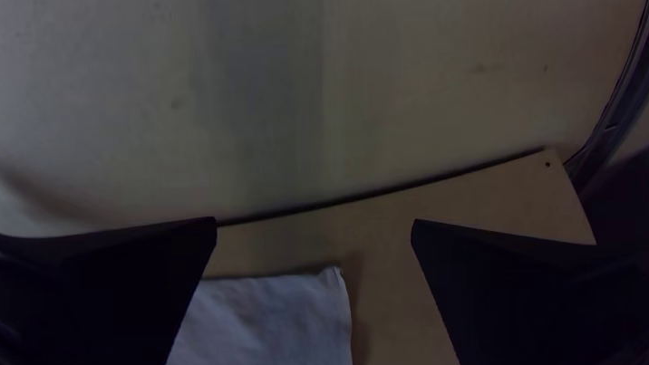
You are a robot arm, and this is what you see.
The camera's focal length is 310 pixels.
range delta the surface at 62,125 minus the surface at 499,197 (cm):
-8.3
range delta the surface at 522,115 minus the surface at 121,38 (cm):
10.9
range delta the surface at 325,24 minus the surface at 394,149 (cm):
-12.1
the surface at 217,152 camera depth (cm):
28.8
